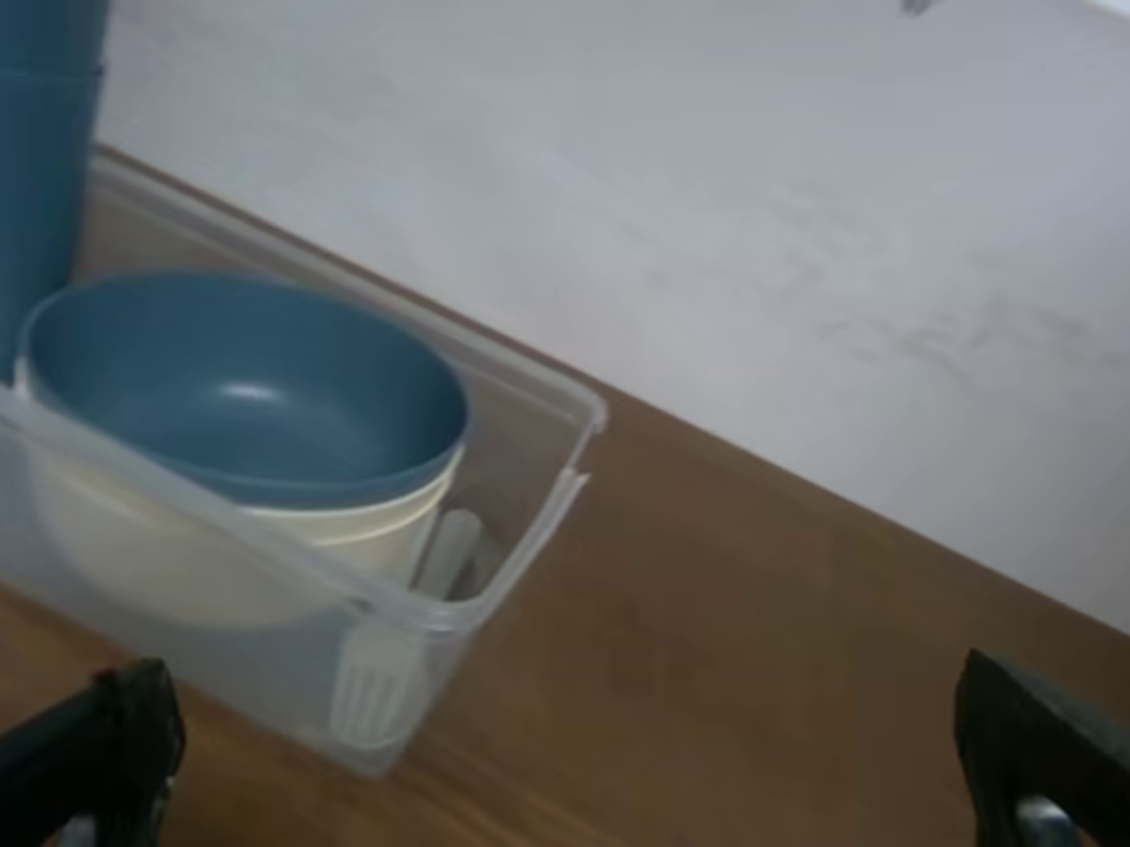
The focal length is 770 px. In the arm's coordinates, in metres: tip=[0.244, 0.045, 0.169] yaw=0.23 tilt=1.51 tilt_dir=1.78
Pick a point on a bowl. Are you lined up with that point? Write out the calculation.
Bowl: at (255, 379)
Going straight down, the gripper lands: below the picture
Error right in the picture ≈ -0.107 m
Error up in the picture ≈ 0.271 m
Picture right, in the arm's axes = (cos(yaw), sin(yaw)) = (cos(0.23), sin(0.23)) = (0.974, 0.228)
Picture up, in the arm's axes = (-sin(yaw), cos(yaw)) = (-0.228, 0.974)
Move = error right × picture right + error up × picture up = -0.107 × (0.974, 0.228) + 0.271 × (-0.228, 0.974) = (-0.166, 0.240) m
New position = tip + move = (0.244, 0.045) + (-0.166, 0.240) = (0.078, 0.285) m
Length of the move = √((-0.166)² + 0.240²) = 0.292 m
Lined up (within 0.02 m)? 0.292 ≥ 0.02, so no
